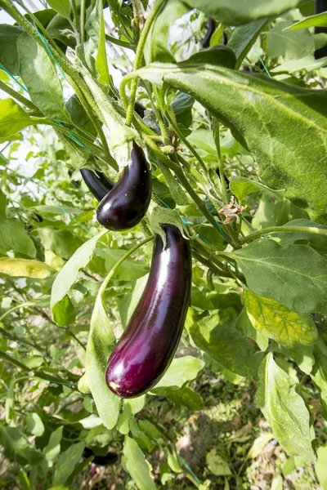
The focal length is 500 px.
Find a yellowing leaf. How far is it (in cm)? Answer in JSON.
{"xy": [279, 321], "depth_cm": 62.6}
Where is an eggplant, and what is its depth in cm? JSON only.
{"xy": [154, 319], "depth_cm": 48.9}
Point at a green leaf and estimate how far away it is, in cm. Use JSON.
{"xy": [99, 363], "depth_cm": 58.2}
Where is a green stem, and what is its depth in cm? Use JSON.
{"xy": [220, 161], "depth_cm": 58.3}
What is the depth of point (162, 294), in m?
0.496
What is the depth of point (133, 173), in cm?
48.8
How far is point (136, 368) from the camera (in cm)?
47.8
